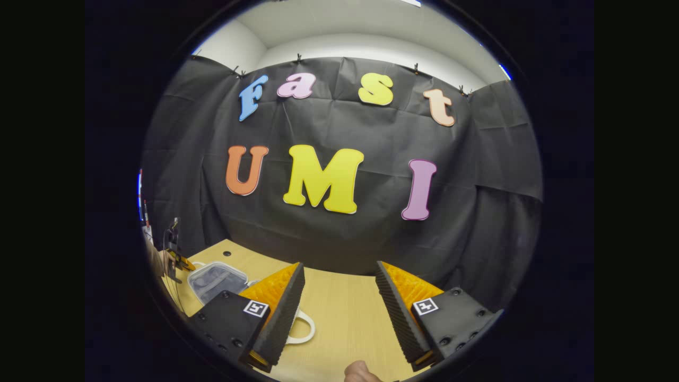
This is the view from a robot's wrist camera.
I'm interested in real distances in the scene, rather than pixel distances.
Measured point to point, the point at 193,175 and the point at 336,210 are 95 centimetres apart.
As the crow flies, the point at 366,228 to the point at 473,283 is 85 centimetres.
The range from the camera to the point at 193,175 is 82 centimetres.
The Euclidean distance from the point at 247,243 to the point at 429,161 measures 107 centimetres.
The distance from the camera to the point at 473,283 comes out to 74 centimetres.
The camera is separated from the point at 366,228 by 78 centimetres.
The point at 466,270 sits 80 centimetres from the camera.
The distance from the camera to the point at 429,161 comes out to 72 centimetres.
